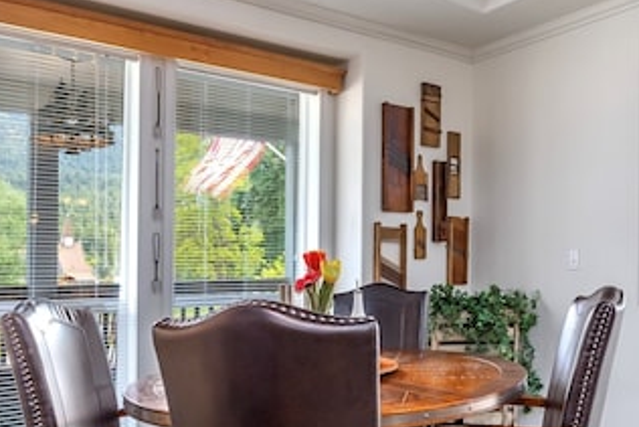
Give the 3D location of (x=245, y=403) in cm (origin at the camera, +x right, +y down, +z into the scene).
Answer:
(-15, 40, 138)

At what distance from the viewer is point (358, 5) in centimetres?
376

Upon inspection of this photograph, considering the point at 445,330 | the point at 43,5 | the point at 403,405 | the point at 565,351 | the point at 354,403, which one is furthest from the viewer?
the point at 445,330

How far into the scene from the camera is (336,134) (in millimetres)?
4181

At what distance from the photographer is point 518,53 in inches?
164

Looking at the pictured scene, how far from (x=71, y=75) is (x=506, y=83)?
8.33 ft

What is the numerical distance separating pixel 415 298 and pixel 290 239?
0.99m

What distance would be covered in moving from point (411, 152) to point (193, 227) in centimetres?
143

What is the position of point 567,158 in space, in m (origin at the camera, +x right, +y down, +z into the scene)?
(1.48, -0.33, 3.78)

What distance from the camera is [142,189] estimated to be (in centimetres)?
348

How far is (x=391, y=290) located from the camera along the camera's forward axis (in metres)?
3.31

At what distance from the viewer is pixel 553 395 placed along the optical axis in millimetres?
2105

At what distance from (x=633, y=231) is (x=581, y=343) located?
1.66 metres

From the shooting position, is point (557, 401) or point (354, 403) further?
point (557, 401)

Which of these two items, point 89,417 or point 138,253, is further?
point 138,253

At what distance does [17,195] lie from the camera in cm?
323

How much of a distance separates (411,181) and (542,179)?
0.82 metres

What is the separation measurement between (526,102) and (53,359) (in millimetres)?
3092

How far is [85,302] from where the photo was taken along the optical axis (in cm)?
336

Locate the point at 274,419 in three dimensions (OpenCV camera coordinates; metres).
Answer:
(-0.09, 0.43, 1.37)

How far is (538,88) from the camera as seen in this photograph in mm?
4006

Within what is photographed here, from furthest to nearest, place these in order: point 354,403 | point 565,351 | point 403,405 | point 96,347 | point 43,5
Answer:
point 43,5
point 96,347
point 565,351
point 403,405
point 354,403

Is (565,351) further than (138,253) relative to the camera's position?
No
